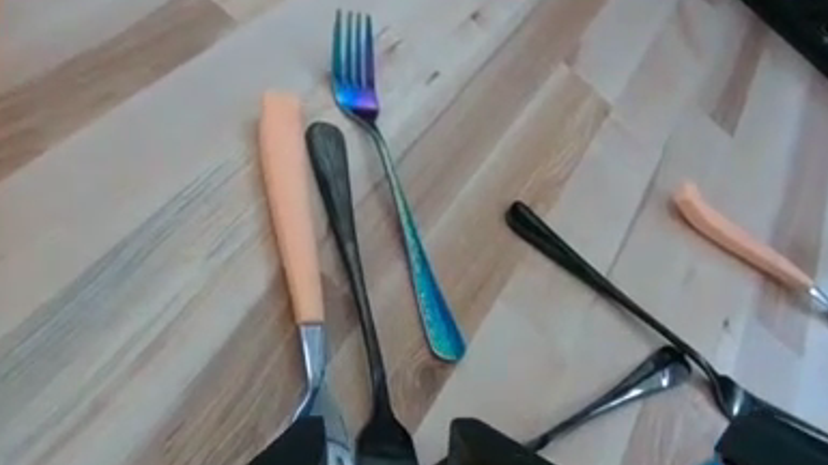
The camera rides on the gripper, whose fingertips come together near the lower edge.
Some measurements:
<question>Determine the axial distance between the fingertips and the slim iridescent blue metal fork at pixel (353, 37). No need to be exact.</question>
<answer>11 in</answer>
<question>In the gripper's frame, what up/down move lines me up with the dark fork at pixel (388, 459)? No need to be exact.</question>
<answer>down 3 in</answer>
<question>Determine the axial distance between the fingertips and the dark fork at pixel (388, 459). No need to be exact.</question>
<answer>5 in</answer>
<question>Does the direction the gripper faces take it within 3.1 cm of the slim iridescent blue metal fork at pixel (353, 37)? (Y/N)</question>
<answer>N</answer>
